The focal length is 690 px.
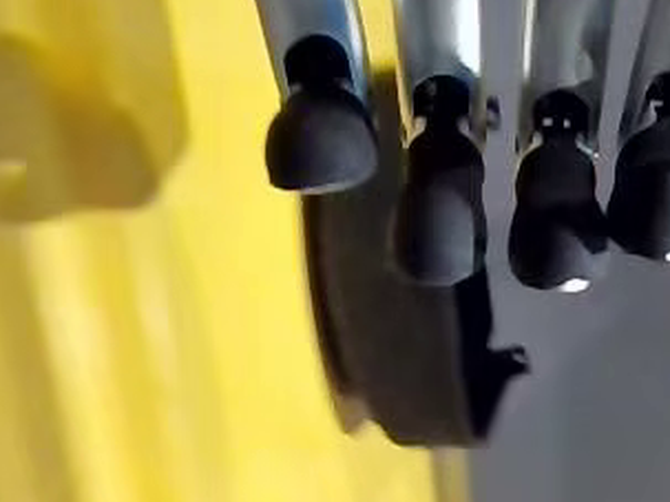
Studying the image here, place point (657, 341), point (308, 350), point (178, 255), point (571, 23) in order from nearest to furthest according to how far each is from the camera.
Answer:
1. point (571, 23)
2. point (178, 255)
3. point (308, 350)
4. point (657, 341)

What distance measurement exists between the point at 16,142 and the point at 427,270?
0.255ft

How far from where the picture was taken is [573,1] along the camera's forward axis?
98 millimetres

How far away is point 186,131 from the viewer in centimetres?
18.8

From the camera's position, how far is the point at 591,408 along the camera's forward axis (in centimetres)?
64.6

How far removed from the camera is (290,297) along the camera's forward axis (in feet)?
0.788

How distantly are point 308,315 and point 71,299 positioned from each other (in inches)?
4.50

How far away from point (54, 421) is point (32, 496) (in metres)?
0.014

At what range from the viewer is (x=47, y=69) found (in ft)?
0.478

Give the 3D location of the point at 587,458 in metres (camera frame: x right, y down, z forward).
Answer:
(0.252, 0.210, 0.651)

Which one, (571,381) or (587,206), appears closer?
(587,206)

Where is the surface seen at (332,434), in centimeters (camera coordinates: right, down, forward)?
(-0.1, 7.3, 27.3)

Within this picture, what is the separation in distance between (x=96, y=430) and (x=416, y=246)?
0.082 metres

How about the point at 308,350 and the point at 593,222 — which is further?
the point at 308,350

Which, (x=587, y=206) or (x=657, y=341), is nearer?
(x=587, y=206)

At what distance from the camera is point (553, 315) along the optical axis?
0.650 metres

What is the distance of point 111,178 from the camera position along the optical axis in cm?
16.0

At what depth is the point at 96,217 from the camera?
0.155 meters

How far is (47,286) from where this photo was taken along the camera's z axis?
142 mm

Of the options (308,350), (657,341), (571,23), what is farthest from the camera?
(657,341)

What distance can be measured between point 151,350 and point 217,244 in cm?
4.0

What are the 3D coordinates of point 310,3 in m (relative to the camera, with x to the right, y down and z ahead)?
(-0.003, -0.036, 0.108)

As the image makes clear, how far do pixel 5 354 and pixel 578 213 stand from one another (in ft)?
0.336
